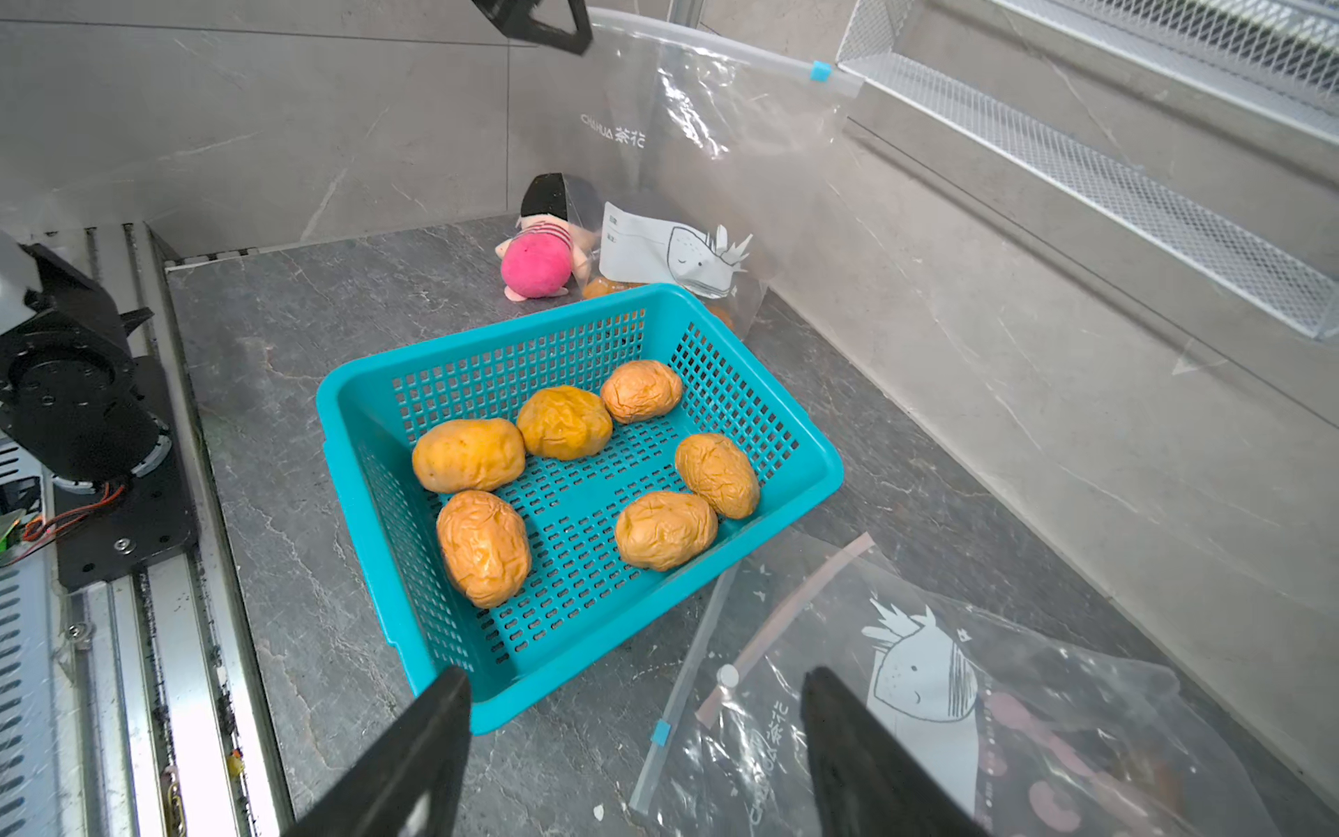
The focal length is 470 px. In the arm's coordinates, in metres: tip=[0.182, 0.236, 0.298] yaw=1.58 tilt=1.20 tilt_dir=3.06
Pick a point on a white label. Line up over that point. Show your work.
White label: pixel (653, 253)
Spot straight below the gripper: (544, 807)
Error right in the image ≈ 0.035 m
Error up in the image ≈ 0.402 m
Image right, in the arm's axes = (cos(yaw), sin(yaw)) = (cos(1.58), sin(1.58)) = (-0.009, 1.000)
Image up, in the arm's axes = (-sin(yaw), cos(yaw)) = (-1.000, -0.009)
Move = error right × image right + error up × image up = 0.035 × (-0.009, 1.000) + 0.402 × (-1.000, -0.009) = (-0.402, 0.031) m
New position = tip + move = (0.182, 0.236) + (-0.402, 0.031) = (-0.220, 0.267) m
Length of the move = √((-0.402)² + 0.031²) = 0.403 m
Lined up before moving (within 0.02 m)? 0.403 ≥ 0.02, so no
